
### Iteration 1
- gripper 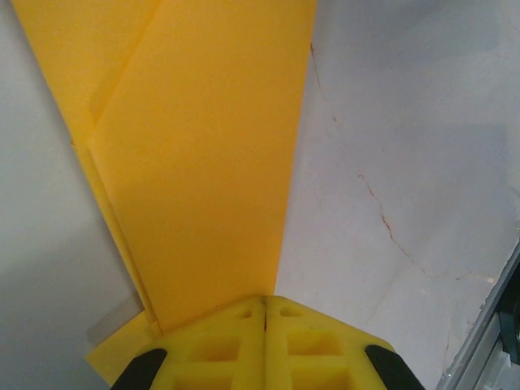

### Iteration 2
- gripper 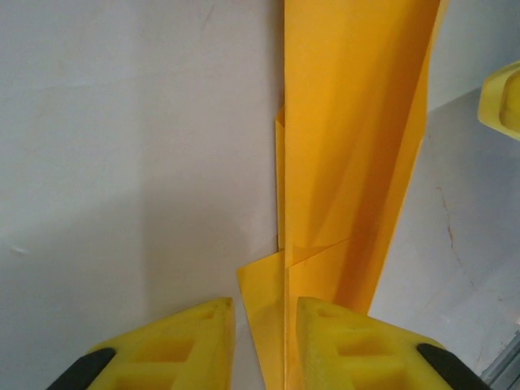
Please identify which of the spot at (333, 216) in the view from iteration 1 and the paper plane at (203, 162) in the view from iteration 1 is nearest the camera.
The paper plane at (203, 162) in the view from iteration 1, by the look of it.

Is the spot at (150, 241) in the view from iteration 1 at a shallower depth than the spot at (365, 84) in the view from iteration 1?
yes

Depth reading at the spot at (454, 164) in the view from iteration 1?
Around 163 millimeters.

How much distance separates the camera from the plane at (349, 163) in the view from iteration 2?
Estimated at 106 millimeters.

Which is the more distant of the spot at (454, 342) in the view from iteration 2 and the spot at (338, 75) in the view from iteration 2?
The spot at (454, 342) in the view from iteration 2 is further.

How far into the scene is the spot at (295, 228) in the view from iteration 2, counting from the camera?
I'd estimate 100 millimeters.

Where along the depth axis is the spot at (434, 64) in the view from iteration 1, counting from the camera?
About 141 millimeters from the camera.

